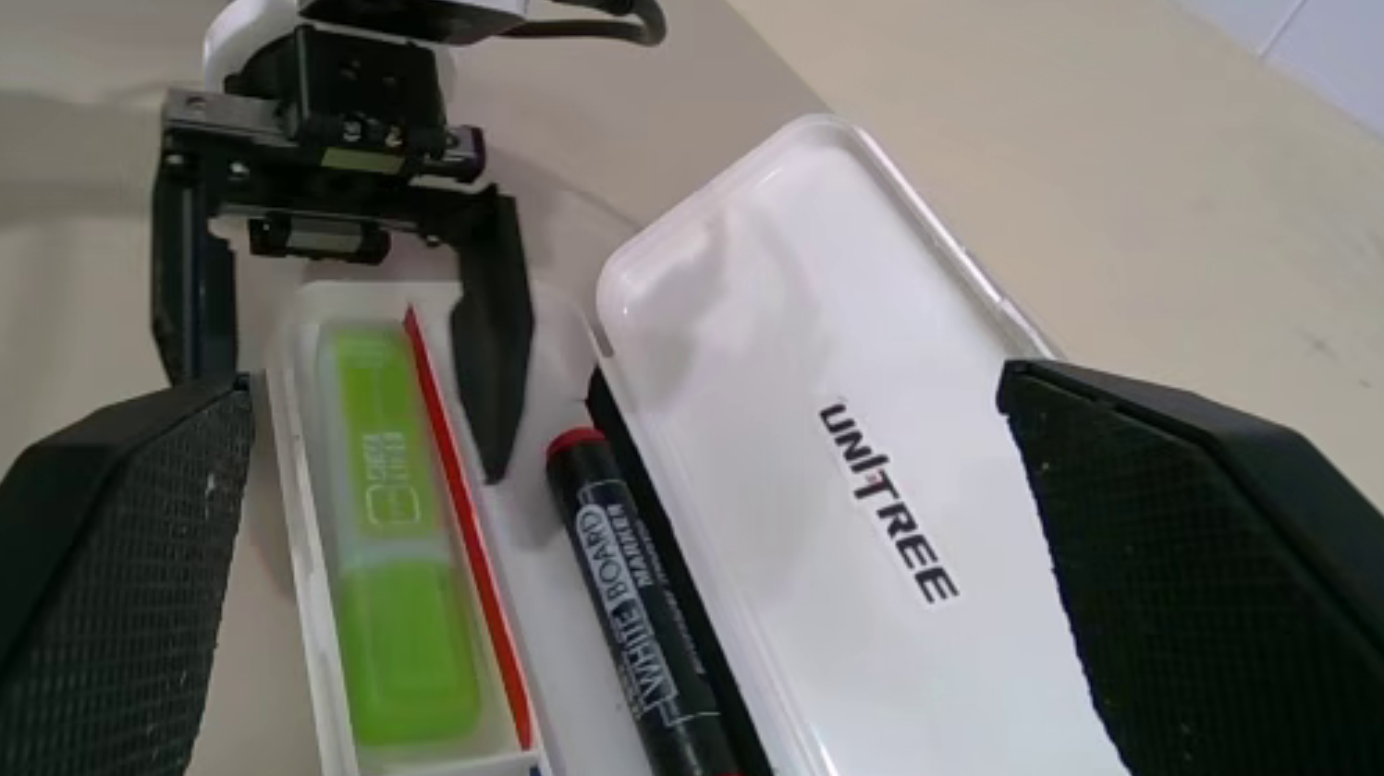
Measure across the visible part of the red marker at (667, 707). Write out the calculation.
Actual span ~ 1.7 cm
Edges: (635, 719), (711, 692)
Apparent span = sqrt((711 - 635)**2 + (719 - 692)**2) = 81 px
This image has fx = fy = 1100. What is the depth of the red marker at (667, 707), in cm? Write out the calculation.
Depth = focal length * actual span / apparent span = 1100 * 1.7 / 81 = 23.1 cm
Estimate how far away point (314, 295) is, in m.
0.30
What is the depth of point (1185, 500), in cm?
7.5
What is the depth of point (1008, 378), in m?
0.10
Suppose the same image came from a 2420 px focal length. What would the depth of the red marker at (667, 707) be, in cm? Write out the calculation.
Depth = focal length * actual span / apparent span = 2420 * 1.7 / 81 = 50.8 cm
